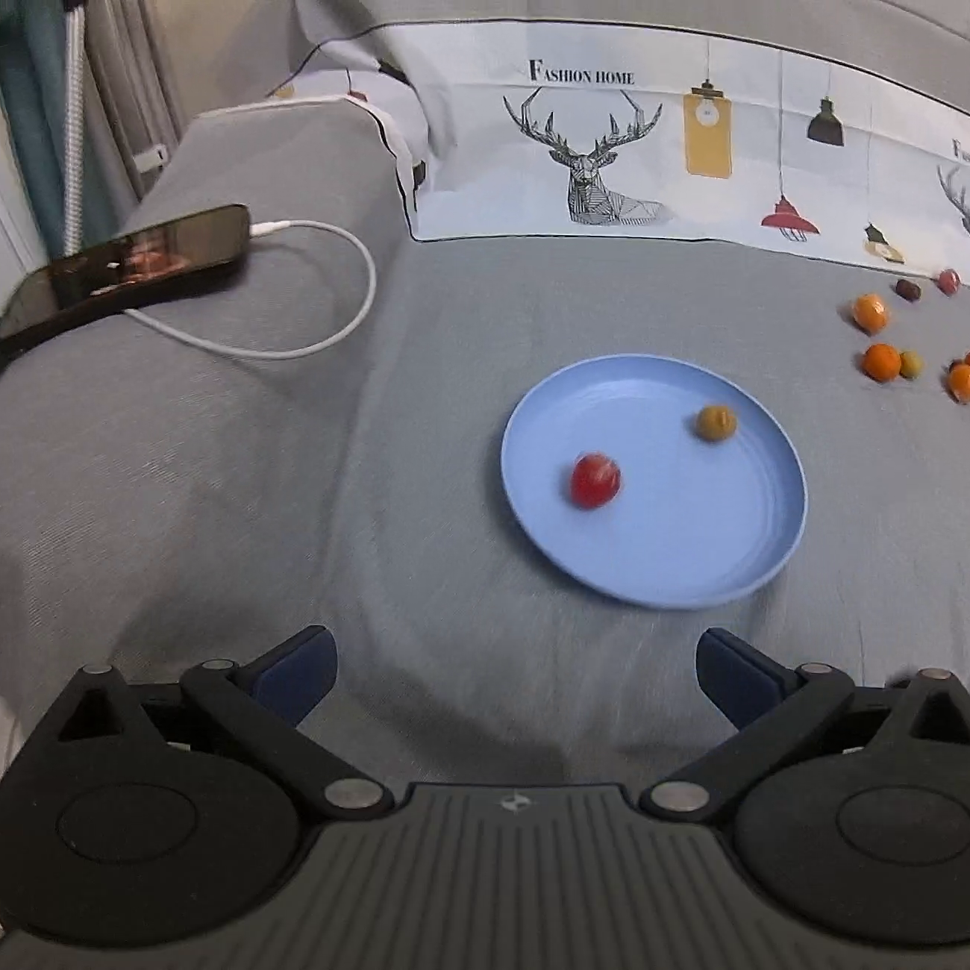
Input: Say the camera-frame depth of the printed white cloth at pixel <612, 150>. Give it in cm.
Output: Maybe 56.3 cm.
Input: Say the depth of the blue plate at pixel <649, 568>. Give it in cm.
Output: Maybe 32.0 cm.
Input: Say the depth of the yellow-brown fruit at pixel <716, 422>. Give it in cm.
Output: Maybe 36.0 cm.
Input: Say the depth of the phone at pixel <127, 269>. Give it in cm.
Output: Maybe 22.7 cm.
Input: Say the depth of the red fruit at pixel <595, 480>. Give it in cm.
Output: Maybe 33.0 cm.
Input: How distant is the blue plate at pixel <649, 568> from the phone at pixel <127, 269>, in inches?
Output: Close to 13.6 in.
